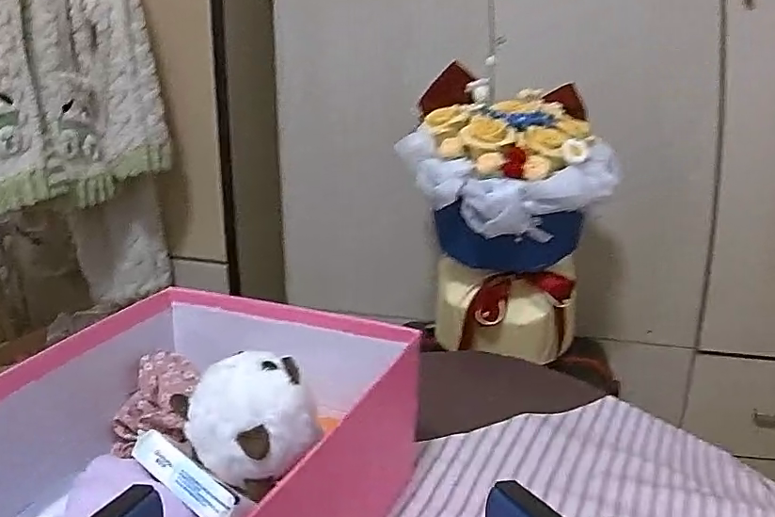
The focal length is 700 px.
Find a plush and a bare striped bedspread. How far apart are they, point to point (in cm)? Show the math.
Plush: at (252, 411), depth ≈ 36.8 cm
Bare striped bedspread: at (602, 461), depth ≈ 48.5 cm
Gap in the image plane ≈ 25.0 cm
Depth gap = 48.5 - 36.8 = 11.7 cm
Straight-line distance = √(gap in the image plane² + depth gap²) = √(25.0² + 11.7²) = 27.6 cm
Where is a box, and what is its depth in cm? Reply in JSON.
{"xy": [27, 431], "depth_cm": 41.1}
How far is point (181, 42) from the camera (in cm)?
122.2
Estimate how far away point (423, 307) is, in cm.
114.6
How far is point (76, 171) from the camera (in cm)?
112.6
